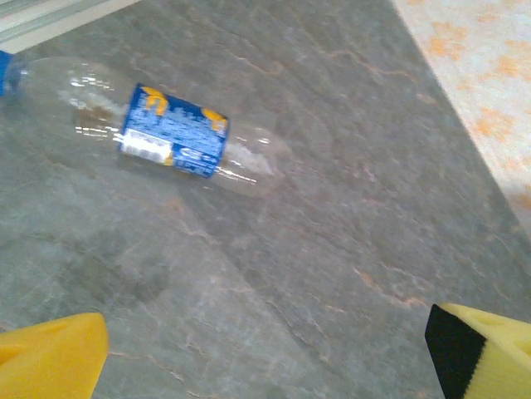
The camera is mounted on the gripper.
Question: gripper needs to avoid the white barcode label near (141, 145) — move left or right?
Answer: right

Question: In the photo, does the blue-labelled bottle near (87, 105) need to be moved right or left to come in line with the stationary gripper?
Answer: right

Question: Which vertical direction in the image leads the gripper away from the blue-labelled bottle near (87, 105)?
Answer: down

